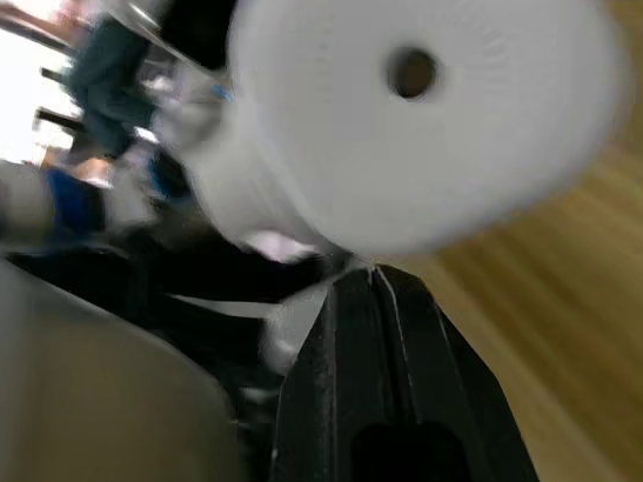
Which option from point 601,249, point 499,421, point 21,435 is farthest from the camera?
point 601,249

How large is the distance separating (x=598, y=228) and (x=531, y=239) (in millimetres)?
42

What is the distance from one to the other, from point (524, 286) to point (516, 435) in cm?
26.6

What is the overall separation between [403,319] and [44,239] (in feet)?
1.083

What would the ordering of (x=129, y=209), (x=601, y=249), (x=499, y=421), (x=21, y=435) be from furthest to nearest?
(x=129, y=209) → (x=601, y=249) → (x=21, y=435) → (x=499, y=421)

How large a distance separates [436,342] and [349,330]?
0.013m

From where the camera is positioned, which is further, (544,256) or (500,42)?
(544,256)

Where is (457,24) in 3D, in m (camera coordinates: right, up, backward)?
(0.022, 0.035, -0.073)

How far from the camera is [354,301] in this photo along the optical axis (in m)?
0.076

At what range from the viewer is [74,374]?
0.253 meters

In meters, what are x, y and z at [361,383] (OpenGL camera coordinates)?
(0.005, -0.019, -0.062)

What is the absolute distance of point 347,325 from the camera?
2.82 inches

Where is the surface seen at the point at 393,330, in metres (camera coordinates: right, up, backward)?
(0.011, -0.014, -0.071)

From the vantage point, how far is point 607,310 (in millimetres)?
262

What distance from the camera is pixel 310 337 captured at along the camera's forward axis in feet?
0.248

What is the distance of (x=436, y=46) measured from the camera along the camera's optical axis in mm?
75

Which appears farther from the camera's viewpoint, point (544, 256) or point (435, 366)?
point (544, 256)

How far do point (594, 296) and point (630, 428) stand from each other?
73mm

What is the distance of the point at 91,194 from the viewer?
0.353 m

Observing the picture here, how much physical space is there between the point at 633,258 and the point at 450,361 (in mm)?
250

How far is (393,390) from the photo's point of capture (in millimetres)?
63

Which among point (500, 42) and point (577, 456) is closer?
point (500, 42)

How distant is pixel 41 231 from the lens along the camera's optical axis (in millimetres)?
323
